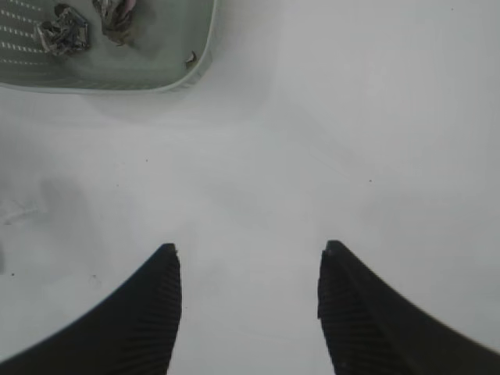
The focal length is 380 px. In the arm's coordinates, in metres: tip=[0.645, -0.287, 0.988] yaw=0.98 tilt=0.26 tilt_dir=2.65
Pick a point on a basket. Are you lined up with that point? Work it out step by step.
Basket: at (176, 29)
Where the gripper would land: (249, 164)
Offset right in the picture ≈ -0.058 m
Offset up in the picture ≈ 0.107 m
Picture right, in the arm's axes = (cos(yaw), sin(yaw)) = (cos(0.98), sin(0.98)) = (0.557, 0.830)
Picture up, in the arm's axes = (-sin(yaw), cos(yaw)) = (-0.830, 0.557)
Move = offset right × picture right + offset up × picture up = -0.058 × (0.557, 0.830) + 0.107 × (-0.830, 0.557) = (-0.121, 0.011) m
New position = tip + move = (0.645, -0.287) + (-0.121, 0.011) = (0.524, -0.276) m
Length of the move = √((-0.121)² + 0.011²) = 0.121 m
Lined up (within 0.02 m)? 0.121 ≥ 0.02, so no
